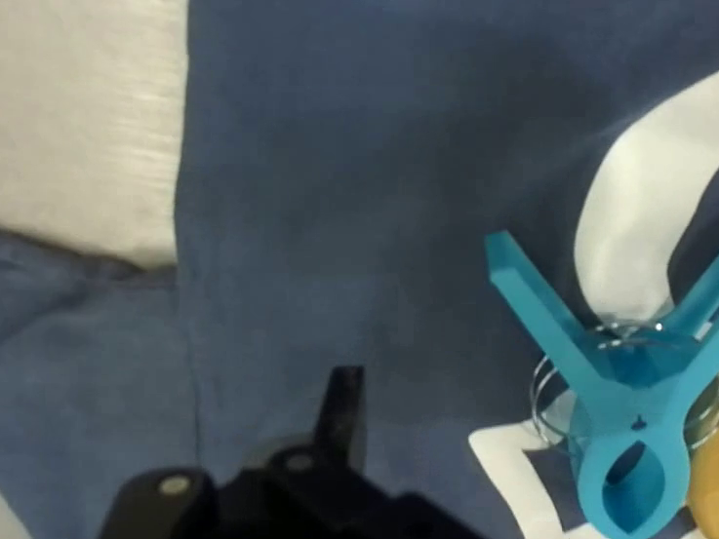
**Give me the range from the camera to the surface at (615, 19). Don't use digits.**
sixteen centimetres

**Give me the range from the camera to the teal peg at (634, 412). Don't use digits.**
nineteen centimetres

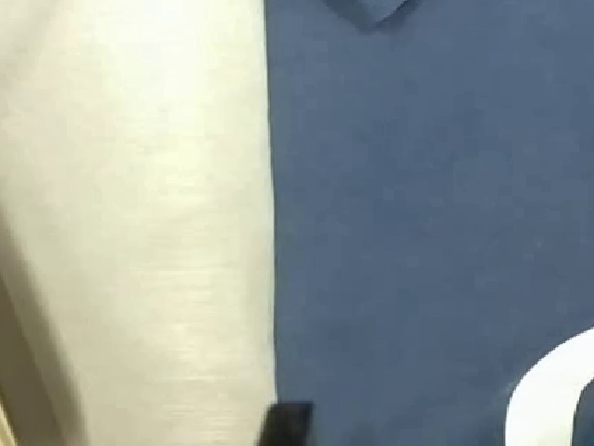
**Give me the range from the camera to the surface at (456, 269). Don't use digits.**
forty-five centimetres

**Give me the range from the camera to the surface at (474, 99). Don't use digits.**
forty-three centimetres

